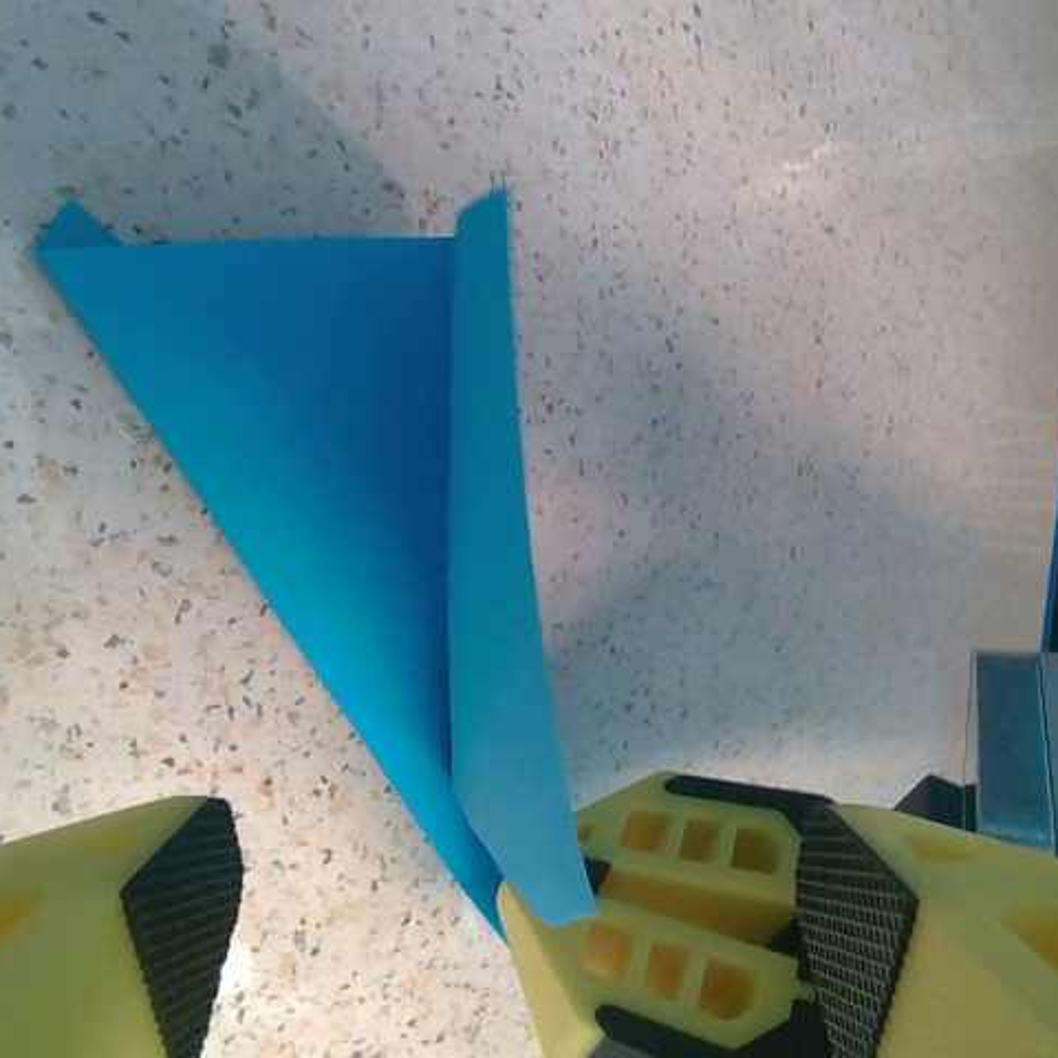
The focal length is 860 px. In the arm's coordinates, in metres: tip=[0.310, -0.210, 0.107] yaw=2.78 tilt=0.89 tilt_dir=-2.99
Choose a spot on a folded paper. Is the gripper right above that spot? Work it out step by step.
Folded paper: pixel (320, 422)
Going straight down, the gripper lands at: (142, 682)
Gap right in the image ≈ 0.036 m
Gap up in the image ≈ 0.049 m
Image right, in the arm's axes = (cos(yaw), sin(yaw)) = (cos(2.78), sin(2.78)) = (-0.935, 0.354)
Image up, in the arm's axes = (-sin(yaw), cos(yaw)) = (-0.354, -0.935)
Move = gap right * image right + gap up * image up = 0.036 * (-0.935, 0.354) + 0.049 * (-0.354, -0.935) = (-0.051, -0.033) m
Goal = tip + move = (0.310, -0.210) + (-0.051, -0.033) = (0.259, -0.243) m
Length of the move = sqrt((-0.051)^2 + (-0.033)^2) = 0.061 m
Lined up (within 0.02 m)? 0.061 >= 0.02, so no
